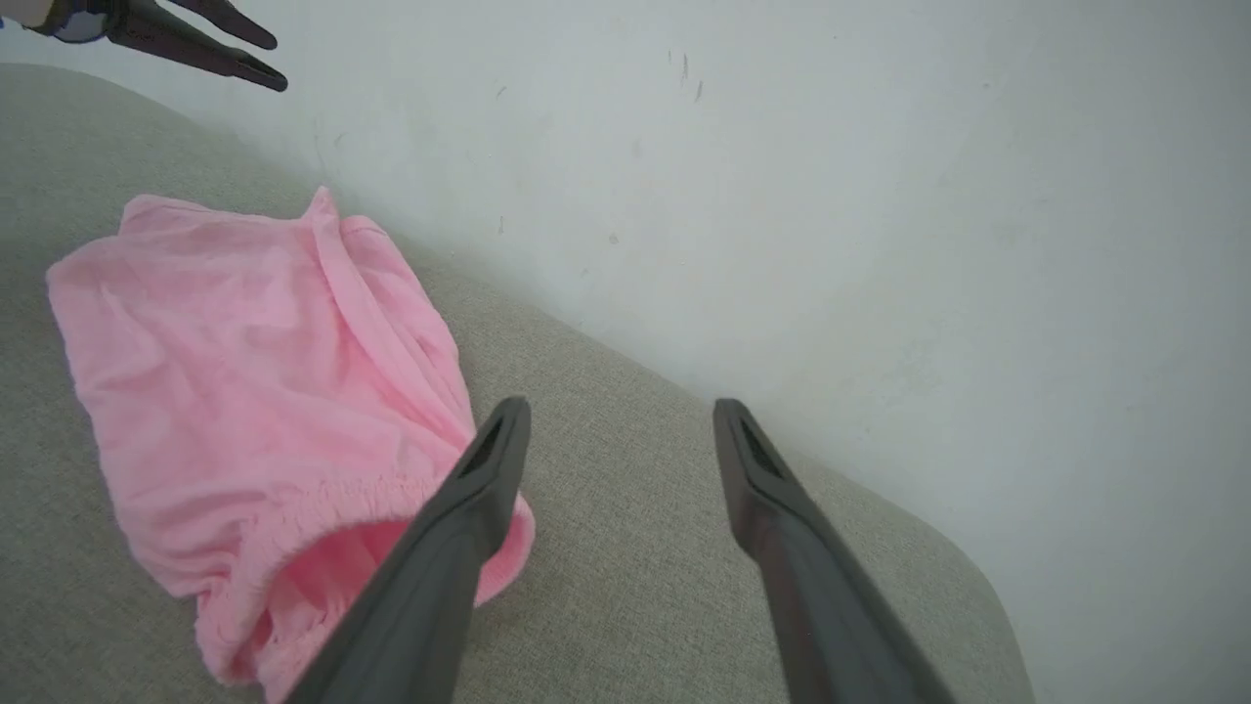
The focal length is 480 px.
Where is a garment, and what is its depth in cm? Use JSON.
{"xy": [262, 348], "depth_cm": 24.2}
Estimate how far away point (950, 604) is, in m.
0.34
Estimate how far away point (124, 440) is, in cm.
18.6
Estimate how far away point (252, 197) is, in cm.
38.8
